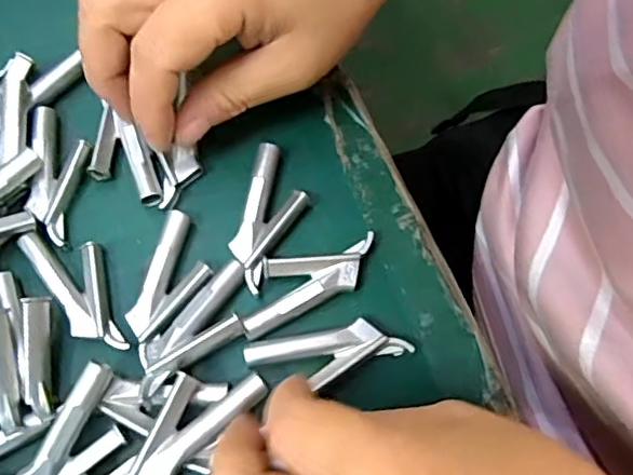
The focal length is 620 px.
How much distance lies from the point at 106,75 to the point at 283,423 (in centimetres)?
14.3

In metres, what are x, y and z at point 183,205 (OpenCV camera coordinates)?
(-0.058, -0.014, 0.273)

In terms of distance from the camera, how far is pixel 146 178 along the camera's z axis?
26.9 centimetres

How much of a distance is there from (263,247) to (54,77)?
127mm

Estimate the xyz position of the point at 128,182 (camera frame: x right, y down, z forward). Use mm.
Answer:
(-83, -24, 275)

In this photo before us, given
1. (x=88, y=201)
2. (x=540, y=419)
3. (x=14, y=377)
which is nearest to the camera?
(x=14, y=377)

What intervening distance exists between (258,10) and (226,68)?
3.1 cm

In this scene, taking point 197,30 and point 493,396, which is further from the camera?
point 493,396

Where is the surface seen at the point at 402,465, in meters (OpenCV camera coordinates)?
(0.023, 0.061, 0.166)

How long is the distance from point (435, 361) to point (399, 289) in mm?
33

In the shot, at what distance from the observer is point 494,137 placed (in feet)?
1.211

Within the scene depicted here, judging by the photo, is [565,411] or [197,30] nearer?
[197,30]

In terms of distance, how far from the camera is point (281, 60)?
0.237 metres

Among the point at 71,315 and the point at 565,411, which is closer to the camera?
the point at 71,315

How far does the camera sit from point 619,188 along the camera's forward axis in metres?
0.213

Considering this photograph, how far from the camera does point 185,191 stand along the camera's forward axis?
274 millimetres

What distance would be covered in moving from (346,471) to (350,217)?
0.404 ft

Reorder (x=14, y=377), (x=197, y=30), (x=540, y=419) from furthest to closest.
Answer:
(x=540, y=419) → (x=14, y=377) → (x=197, y=30)

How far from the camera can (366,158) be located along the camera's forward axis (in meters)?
0.280

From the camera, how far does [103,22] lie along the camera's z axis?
22.1cm

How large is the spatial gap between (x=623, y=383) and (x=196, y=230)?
17.7 cm

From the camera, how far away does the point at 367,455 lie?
171mm

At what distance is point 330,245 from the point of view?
0.868ft
